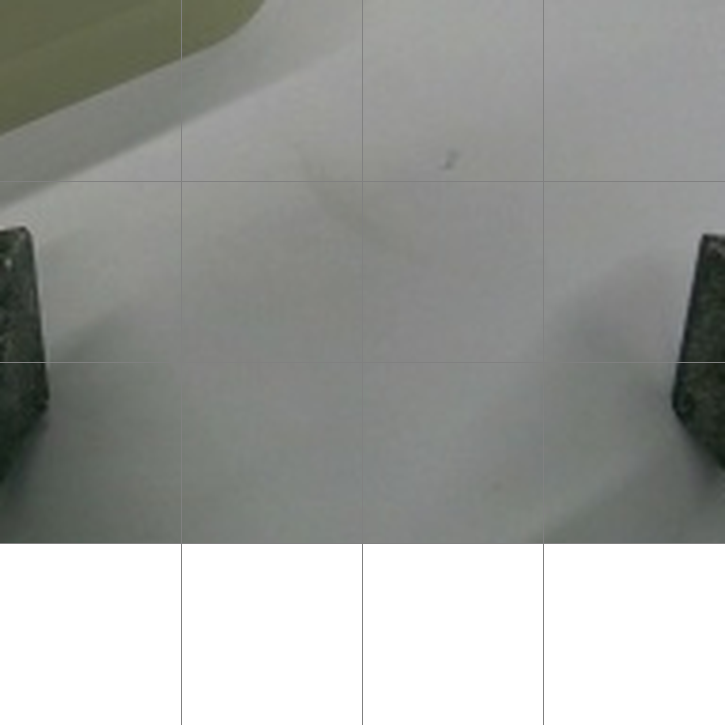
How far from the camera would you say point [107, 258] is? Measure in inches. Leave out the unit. 4.2
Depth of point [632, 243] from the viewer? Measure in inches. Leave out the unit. 4.5
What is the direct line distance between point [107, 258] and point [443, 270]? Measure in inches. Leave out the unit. 1.8
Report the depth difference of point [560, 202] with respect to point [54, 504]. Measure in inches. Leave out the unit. 1.0
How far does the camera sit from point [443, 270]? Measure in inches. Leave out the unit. 4.3
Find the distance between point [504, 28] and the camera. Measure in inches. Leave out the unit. 5.1
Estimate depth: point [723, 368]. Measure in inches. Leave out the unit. 3.4
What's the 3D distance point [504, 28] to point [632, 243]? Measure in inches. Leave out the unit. 1.6
